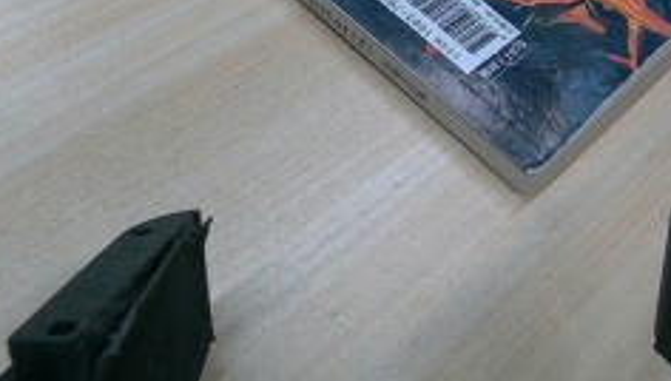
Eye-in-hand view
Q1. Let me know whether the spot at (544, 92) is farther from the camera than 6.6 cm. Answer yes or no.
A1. yes

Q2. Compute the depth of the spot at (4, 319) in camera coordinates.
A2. Depth: 11.1 cm.

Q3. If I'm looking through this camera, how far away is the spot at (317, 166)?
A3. Roughly 12.9 cm from the viewpoint.

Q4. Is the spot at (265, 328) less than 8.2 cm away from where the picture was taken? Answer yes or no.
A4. no

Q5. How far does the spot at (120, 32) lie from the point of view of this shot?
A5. Maybe 14.2 cm.

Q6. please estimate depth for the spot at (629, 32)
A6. 14.0 cm or so.

